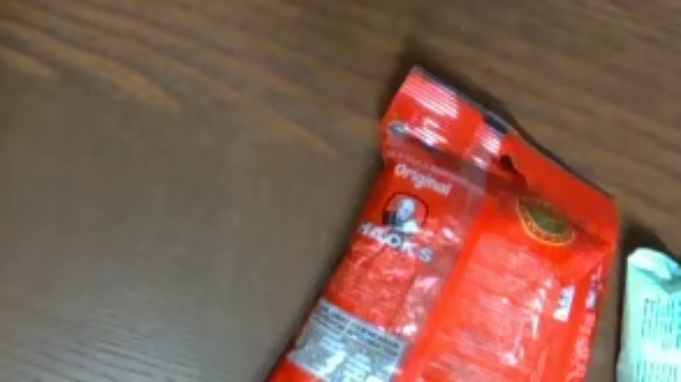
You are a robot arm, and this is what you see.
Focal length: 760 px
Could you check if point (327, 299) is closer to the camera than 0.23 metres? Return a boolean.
False

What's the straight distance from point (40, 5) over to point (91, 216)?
0.100 metres.

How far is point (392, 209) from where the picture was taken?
0.317 metres.

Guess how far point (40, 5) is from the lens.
0.336 metres.

